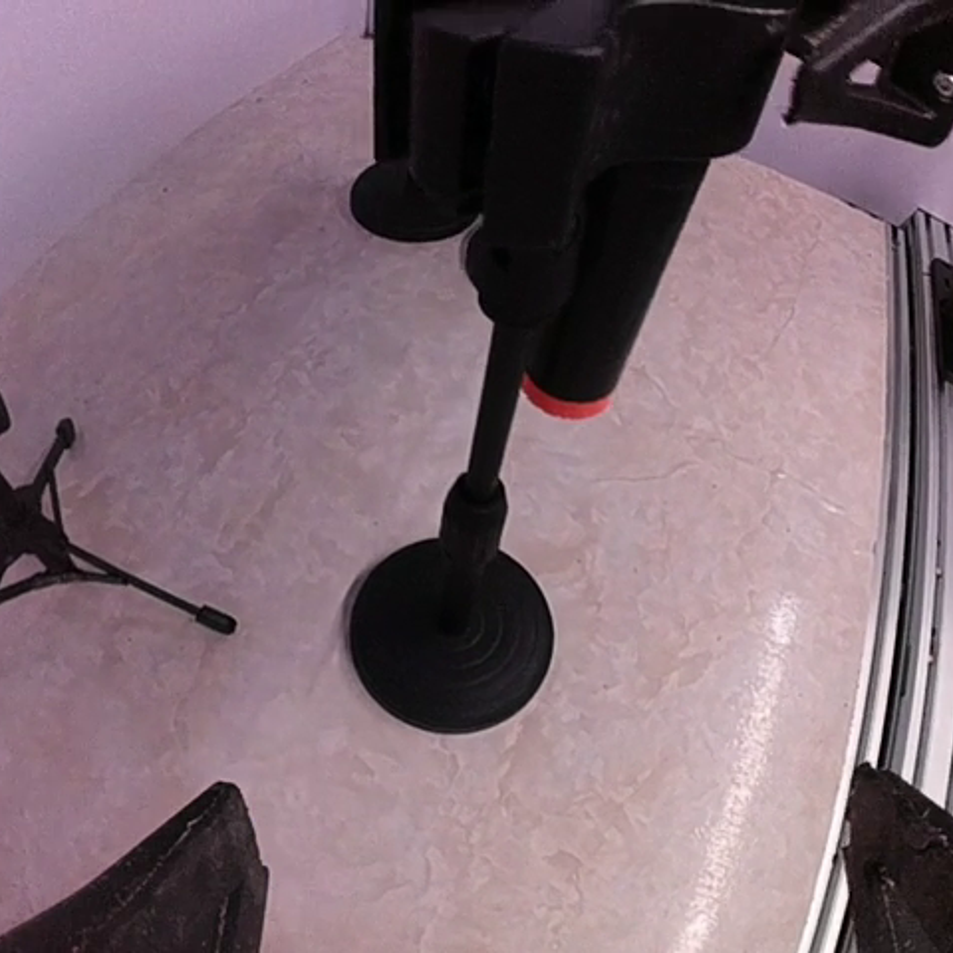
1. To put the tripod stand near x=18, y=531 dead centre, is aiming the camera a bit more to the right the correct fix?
No.
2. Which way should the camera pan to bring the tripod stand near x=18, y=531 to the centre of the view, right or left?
Left.
